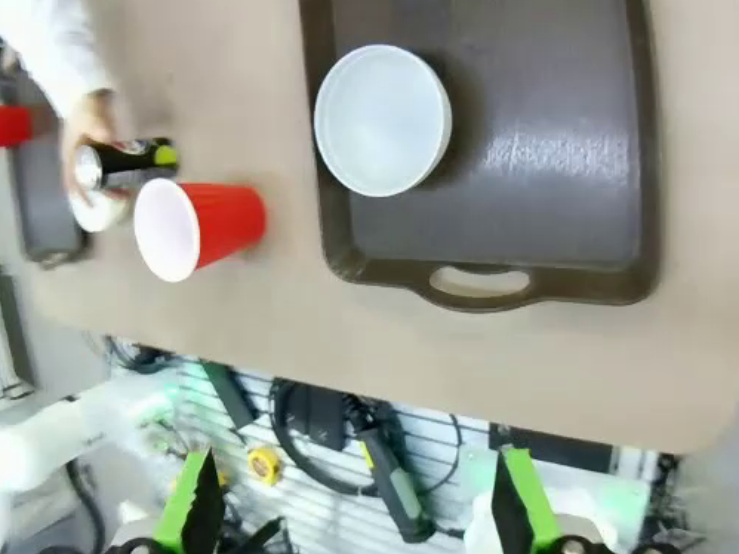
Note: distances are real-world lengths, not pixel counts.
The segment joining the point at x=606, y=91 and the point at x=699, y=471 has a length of 113.1 centimeters.
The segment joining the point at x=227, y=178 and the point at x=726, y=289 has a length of 49.2 centimeters.
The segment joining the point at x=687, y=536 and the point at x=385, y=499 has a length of 97.3 centimeters.
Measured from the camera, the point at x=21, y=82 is 80.4 centimeters away.
